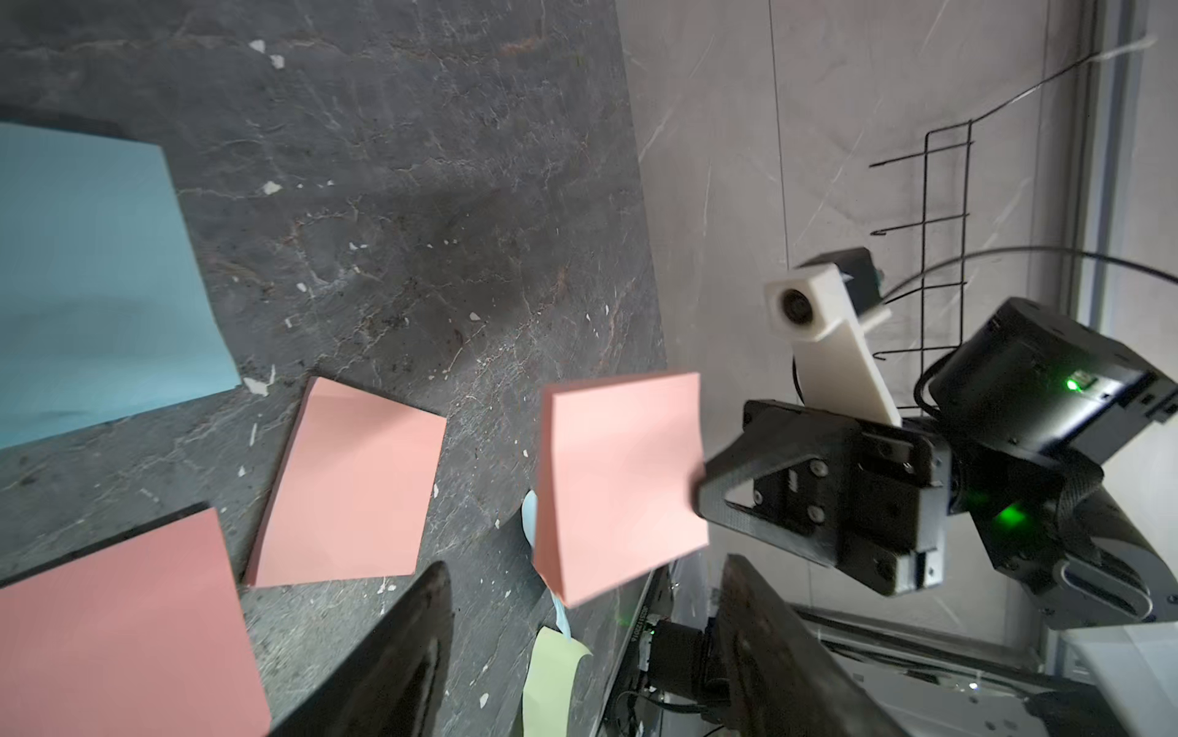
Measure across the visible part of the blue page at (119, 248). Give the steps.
Physical span: about 8.0 cm
Opposite edges: (119, 140), (119, 417)
Span in the image = 417 - 140 = 277 px
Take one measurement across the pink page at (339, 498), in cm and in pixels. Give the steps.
Physical span: about 7.3 cm
Opposite edges: (278, 478), (423, 526)
Span in the image = sqrt((423 - 278)^2 + (526 - 478)^2) = 153 px
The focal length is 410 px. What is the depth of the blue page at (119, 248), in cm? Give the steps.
Depth = focal length * physical span / span in the image = 410 * 8.0 / 277 = 11.8 cm
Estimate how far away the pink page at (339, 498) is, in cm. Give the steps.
Depth = focal length * physical span / span in the image = 410 * 7.3 / 153 = 19.6 cm
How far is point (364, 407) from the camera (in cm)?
19.3
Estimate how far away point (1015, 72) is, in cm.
43.7
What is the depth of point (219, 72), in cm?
15.4
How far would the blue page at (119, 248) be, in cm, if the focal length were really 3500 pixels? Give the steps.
Depth = focal length * physical span / span in the image = 3500 * 8.0 / 277 = 101.1 cm
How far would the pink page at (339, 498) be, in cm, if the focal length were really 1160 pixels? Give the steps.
Depth = focal length * physical span / span in the image = 1160 * 7.3 / 153 = 55.3 cm
